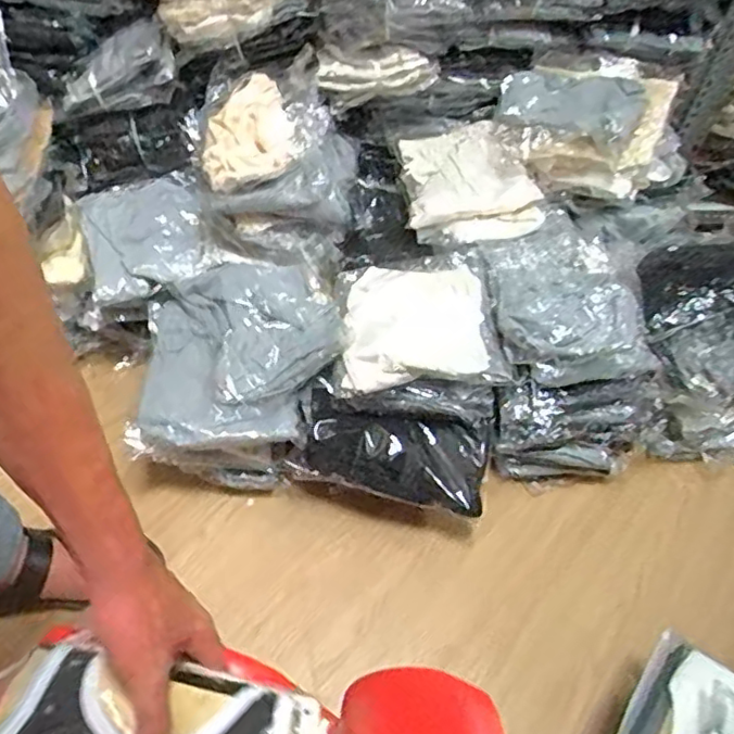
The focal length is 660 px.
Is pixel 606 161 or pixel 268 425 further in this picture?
pixel 606 161

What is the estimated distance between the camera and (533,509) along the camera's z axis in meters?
0.978

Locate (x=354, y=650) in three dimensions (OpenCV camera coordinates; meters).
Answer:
(-0.016, 0.353, 0.819)

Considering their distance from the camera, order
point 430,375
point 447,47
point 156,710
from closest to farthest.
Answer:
point 156,710
point 430,375
point 447,47

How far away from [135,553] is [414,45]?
36.92 inches

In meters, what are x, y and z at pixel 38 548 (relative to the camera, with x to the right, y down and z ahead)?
(-0.408, 0.226, 0.817)

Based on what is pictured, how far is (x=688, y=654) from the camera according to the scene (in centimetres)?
69.6

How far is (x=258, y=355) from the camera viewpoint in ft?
3.033

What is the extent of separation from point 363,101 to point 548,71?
1.036 feet

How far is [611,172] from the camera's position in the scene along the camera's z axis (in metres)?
1.006

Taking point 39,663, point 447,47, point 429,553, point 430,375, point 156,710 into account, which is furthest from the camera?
point 447,47

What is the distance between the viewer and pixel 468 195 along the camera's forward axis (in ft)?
3.357

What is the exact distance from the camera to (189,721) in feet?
1.437

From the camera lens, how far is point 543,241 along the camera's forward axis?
998 millimetres

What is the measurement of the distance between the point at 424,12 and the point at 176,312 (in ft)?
1.968

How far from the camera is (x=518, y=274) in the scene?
3.035 feet

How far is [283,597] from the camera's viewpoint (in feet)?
2.839

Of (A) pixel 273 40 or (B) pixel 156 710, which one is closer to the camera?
(B) pixel 156 710

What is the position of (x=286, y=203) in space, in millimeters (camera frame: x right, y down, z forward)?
(-116, -234, 945)

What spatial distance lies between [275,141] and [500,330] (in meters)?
0.429

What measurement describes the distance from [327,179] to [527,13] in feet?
1.478

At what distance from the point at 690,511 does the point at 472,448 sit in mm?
374

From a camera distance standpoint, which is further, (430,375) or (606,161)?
(606,161)
